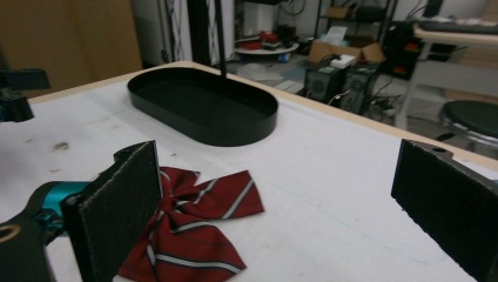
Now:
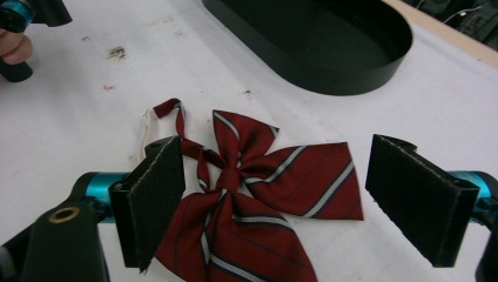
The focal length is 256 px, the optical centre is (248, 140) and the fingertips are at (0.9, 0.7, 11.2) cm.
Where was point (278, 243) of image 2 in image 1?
[206, 236]
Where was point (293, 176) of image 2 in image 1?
[213, 196]
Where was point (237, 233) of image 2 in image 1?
[175, 237]
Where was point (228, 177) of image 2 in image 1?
[165, 204]
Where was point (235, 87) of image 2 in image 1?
[164, 153]
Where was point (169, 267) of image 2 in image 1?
[125, 275]
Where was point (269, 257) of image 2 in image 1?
[200, 247]
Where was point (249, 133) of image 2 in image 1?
[177, 177]
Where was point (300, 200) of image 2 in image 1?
[218, 209]
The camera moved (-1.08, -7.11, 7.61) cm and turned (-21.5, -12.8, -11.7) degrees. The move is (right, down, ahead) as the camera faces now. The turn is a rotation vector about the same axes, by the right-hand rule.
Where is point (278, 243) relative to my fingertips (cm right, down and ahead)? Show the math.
Same point in image 1: (206, 236)
Lens distortion: small
Corrected for the turn = (206, 236) rotated by (21.5, 12.8, 11.7) degrees = (257, 131)
Shift in y = 131 - 243 = -112 px
Pixels from centre = 131 - 140 = -9 px
Depth = (focal length × move down - pixels from centre × move ahead) / shift = (256 × (-7.11) - (-9) × 7.61) / (-112) = (-1820.16 - (-68.49)) / (-112) = -1751.67 / (-112) = 15.6 cm
Right of the camera = (x - centre x) × depth / focal length = (278 - 248) × 15.6 / 256 = 1.8 cm
Down from the camera = (y - centre y) × depth / focal length = (243 - 140) × 15.6 / 256 = 6.3 cm
Offset = (right, down, depth) - fingertips = (1.8, 6.3, 15.6) - (0.9, 0.7, 11.2) = (0.9, 5.6, 4.4) cm
If I closed now, would that point be between the fingertips? no
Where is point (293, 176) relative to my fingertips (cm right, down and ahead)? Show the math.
Same point in image 1: (213, 196)
Lens distortion: small
Corrected for the turn = (213, 196) rotated by (21.5, 12.8, 11.7) degrees = (270, 97)
Shift in y = 97 - 176 = -79 px
Pixels from centre = 97 - 140 = -43 px
Depth = (focal length × move down - pixels from centre × move ahead) / shift = (256 × (-7.11) - (-43) × 7.61) / (-79) = (-1820.16 - (-327.23)) / (-79) = -1492.93 / (-79) = 18.9 cm
Right of the camera = (x - centre x) × depth / focal length = (293 - 248) × 18.9 / 256 = 3.3 cm
Down from the camera = (y - centre y) × depth / focal length = (176 - 140) × 18.9 / 256 = 2.7 cm
Offset = (right, down, depth) - fingertips = (3.3, 2.7, 18.9) - (0.9, 0.7, 11.2) = (2.4, 2.0, 7.7) cm
If I closed now, would that point be between the fingertips? no
